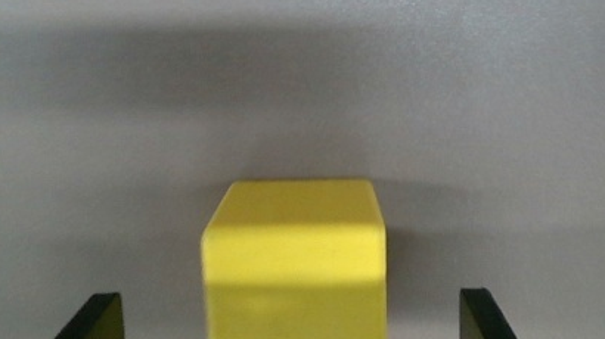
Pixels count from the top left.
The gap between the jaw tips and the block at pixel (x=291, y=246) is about 21mm.
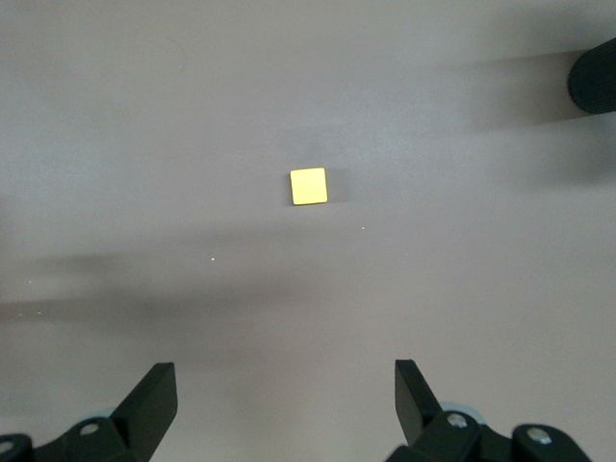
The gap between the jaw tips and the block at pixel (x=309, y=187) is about 396mm.
